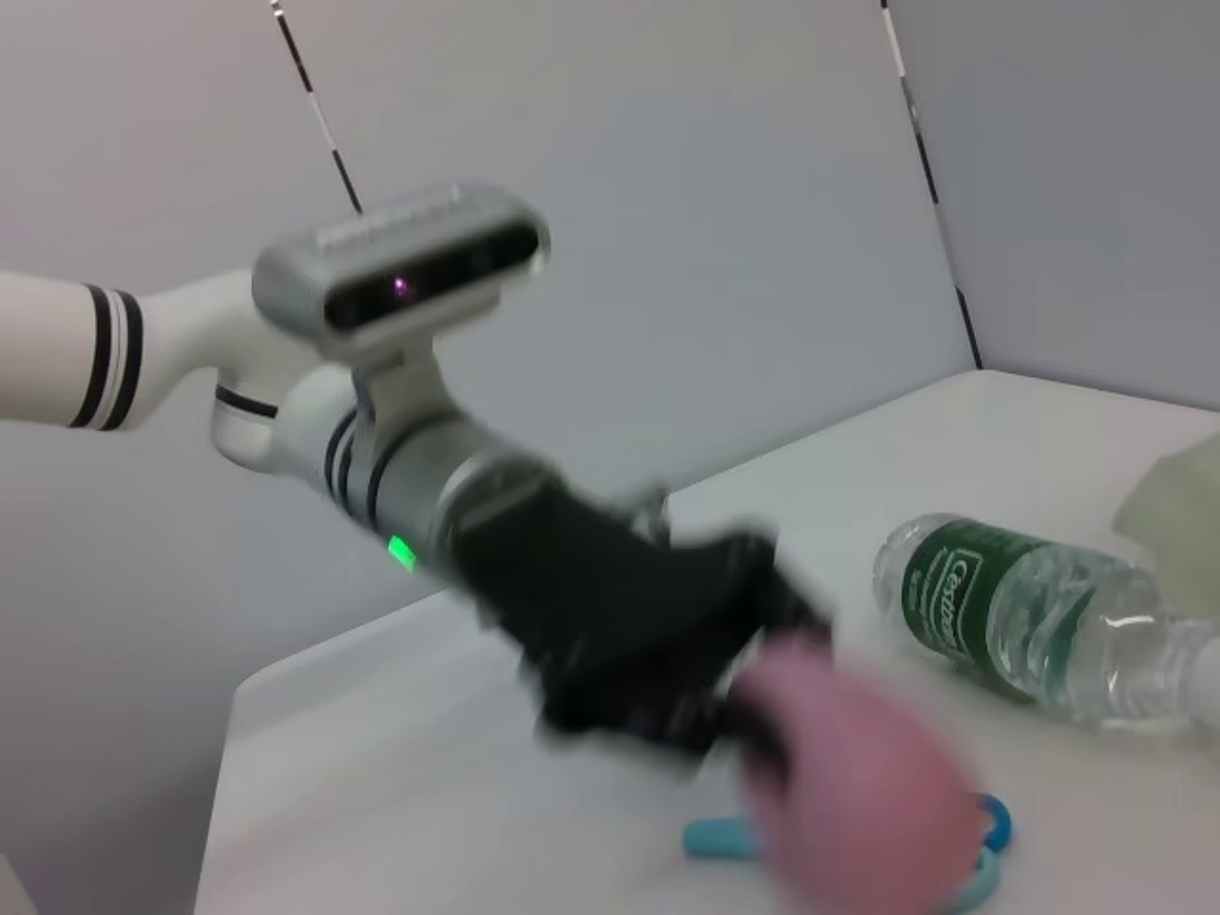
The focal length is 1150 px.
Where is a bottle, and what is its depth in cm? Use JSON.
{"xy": [1064, 628], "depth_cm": 41.1}
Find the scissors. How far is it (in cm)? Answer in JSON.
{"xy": [727, 837], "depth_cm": 43.6}
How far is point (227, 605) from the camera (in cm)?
81.3
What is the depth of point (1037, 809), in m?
0.401
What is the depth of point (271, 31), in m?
0.743
